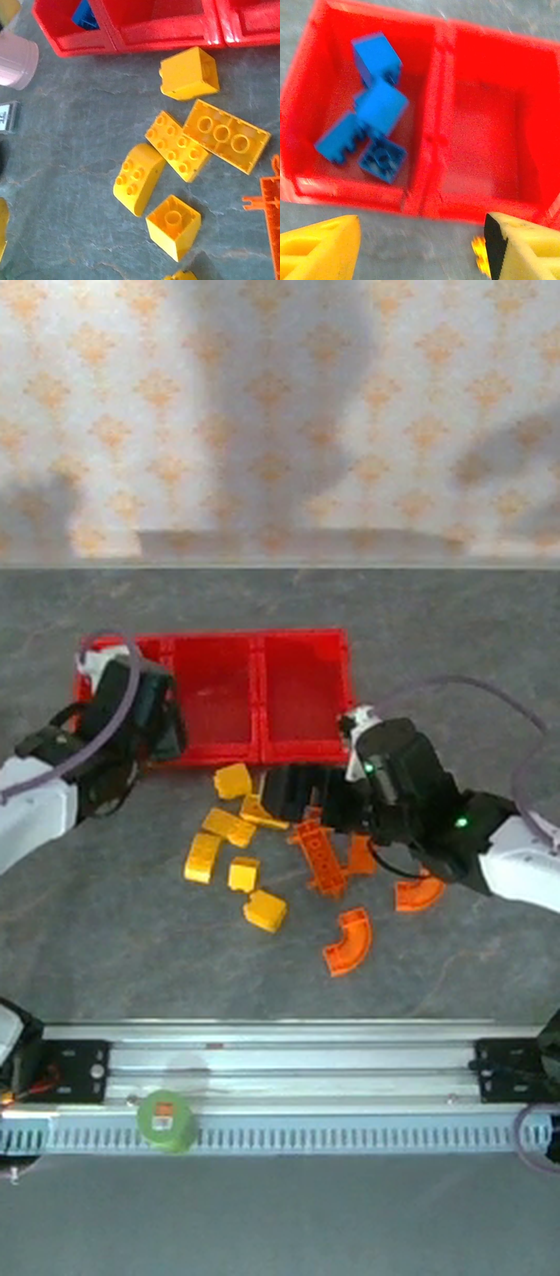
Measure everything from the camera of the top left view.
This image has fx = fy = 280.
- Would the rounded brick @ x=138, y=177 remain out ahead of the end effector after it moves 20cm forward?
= No.
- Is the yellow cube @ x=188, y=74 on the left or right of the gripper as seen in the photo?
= right
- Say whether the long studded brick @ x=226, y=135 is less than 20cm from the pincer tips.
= Yes.
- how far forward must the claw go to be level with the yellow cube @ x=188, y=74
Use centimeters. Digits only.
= 14.8
